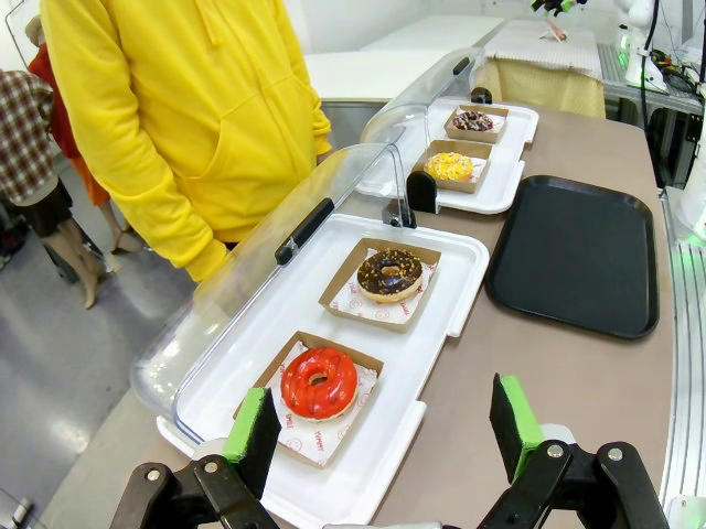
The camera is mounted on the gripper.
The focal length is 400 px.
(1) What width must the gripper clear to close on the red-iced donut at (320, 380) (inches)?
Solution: I'd say 3.4 inches.
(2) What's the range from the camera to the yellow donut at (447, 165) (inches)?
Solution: Maybe 28.6 inches.
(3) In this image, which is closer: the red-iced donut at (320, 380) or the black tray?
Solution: The red-iced donut is nearer the lens.
